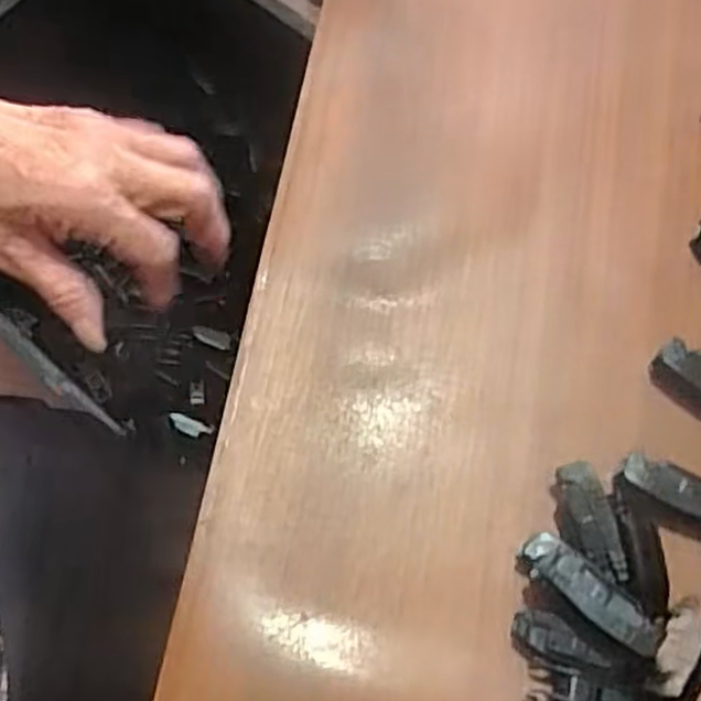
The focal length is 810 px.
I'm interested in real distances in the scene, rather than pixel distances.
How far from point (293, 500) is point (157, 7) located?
2.265ft

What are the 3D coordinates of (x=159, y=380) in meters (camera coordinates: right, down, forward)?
(-0.201, 0.032, 0.840)

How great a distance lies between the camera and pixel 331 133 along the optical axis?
0.424 metres

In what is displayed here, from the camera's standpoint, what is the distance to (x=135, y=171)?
343 millimetres

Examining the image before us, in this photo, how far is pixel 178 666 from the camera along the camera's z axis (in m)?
0.321

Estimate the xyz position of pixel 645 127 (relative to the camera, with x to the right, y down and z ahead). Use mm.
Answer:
(150, -114, 430)

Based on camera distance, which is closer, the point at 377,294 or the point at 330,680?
the point at 330,680

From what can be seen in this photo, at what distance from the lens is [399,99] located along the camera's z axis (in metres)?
0.436

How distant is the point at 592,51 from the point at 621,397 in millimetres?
202

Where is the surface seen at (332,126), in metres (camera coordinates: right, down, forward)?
(-0.010, -0.117, 0.425)

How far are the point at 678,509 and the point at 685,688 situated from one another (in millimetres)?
68

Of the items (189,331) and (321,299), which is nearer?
(321,299)

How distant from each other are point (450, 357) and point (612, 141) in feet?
0.509

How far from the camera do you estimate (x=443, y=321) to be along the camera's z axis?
1.219 feet

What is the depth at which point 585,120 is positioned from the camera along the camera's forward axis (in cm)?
43.4

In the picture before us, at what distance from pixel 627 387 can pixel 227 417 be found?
0.582 feet

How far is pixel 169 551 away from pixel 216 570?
222 mm

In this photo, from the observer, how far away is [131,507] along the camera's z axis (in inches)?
21.20

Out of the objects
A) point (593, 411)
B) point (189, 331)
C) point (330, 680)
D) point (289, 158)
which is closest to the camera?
point (330, 680)

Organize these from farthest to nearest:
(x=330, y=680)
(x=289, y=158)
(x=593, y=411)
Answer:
(x=289, y=158)
(x=593, y=411)
(x=330, y=680)

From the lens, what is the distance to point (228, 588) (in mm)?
333

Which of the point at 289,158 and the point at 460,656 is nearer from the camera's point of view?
the point at 460,656

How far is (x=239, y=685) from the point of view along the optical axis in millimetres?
318
